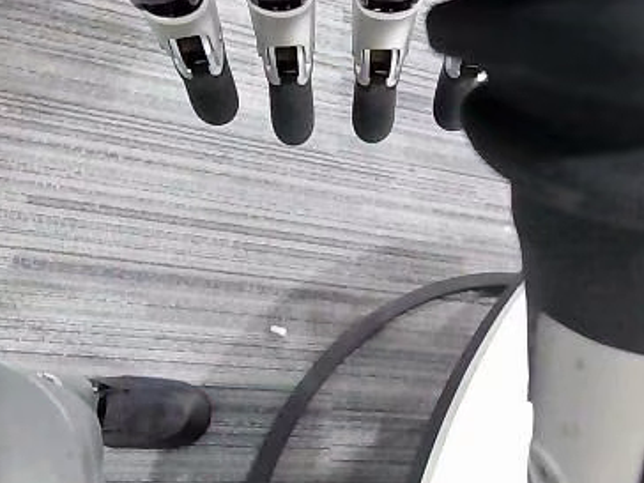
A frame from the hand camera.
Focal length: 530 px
Input: Determine whether the point at [191, 179] is positioned farther from the camera than the point at [551, 110]. (yes/no)
Output: Yes
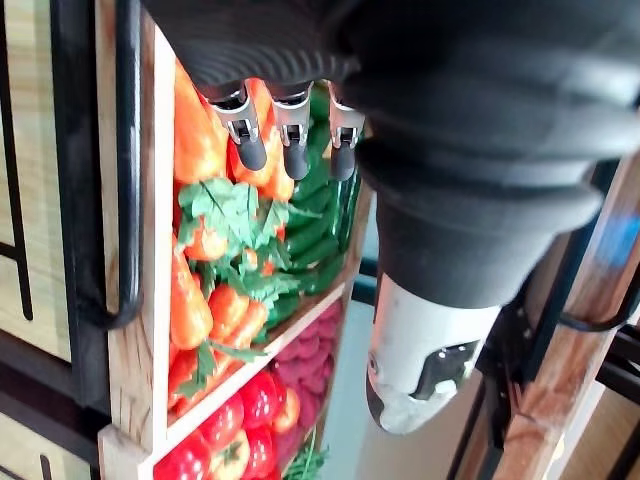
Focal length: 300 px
Input: Determine whether the point at [157, 457] is positioned farther from the camera than the point at [382, 297]. (yes/no)
Output: Yes
